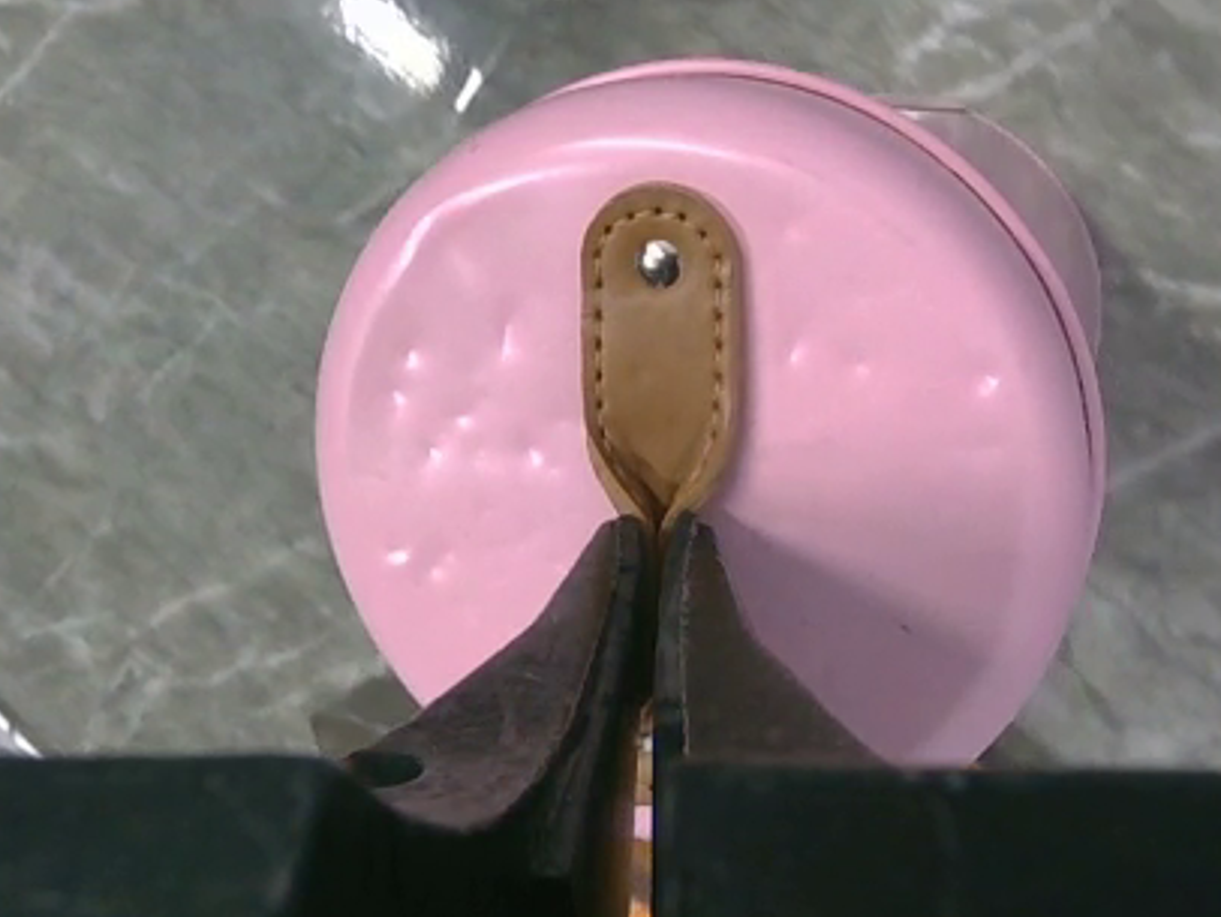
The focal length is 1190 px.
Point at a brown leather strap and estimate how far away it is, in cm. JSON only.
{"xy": [663, 365], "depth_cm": 14.3}
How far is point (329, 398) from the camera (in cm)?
16.0
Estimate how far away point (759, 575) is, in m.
0.150
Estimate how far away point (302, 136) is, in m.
0.346
